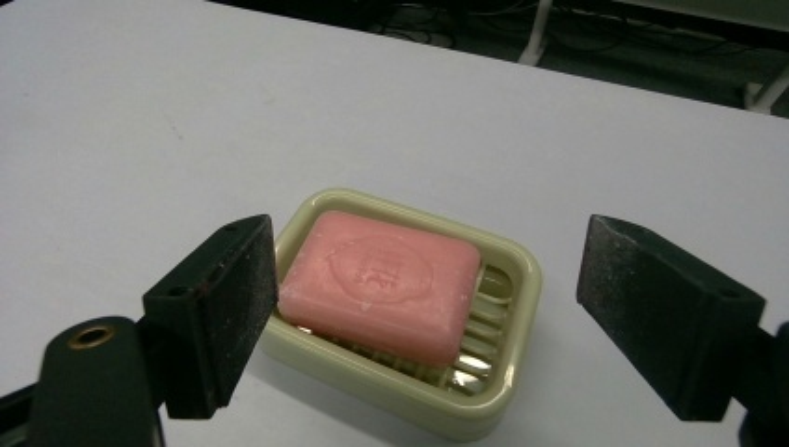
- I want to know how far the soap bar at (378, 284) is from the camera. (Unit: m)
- About 0.164 meters.
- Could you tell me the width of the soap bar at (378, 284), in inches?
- About 2.1 inches.
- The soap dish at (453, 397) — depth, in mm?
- About 149 millimeters.
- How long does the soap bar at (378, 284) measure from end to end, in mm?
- About 74 millimeters.
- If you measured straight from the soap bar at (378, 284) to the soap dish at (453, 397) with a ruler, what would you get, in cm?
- About 5.1 centimeters.
